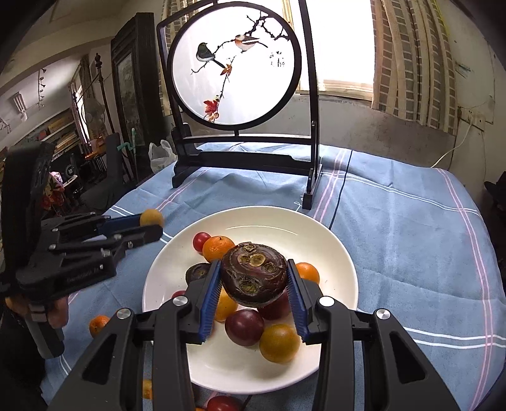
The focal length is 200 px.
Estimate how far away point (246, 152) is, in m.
0.42
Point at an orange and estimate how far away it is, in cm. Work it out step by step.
Location: (217, 246)
Endpoints: (205, 258), (227, 237)
Apparent size = √((227 - 205)² + (258 - 237)²) = 30 px
Real size ≈ 3.9 cm
Distance = focal length · real size / apparent size = 200 · 3.9 / 30 = 26.0 cm
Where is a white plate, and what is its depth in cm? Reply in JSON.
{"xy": [222, 365], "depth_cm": 15.2}
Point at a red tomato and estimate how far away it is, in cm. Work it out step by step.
Location: (201, 237)
Endpoints: (195, 249), (205, 232)
Apparent size = √((205 - 195)² + (249 - 232)²) = 20 px
Real size ≈ 2.8 cm
Distance = focal length · real size / apparent size = 200 · 2.8 / 20 = 28.0 cm
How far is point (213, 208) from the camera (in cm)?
37.7
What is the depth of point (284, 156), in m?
0.38
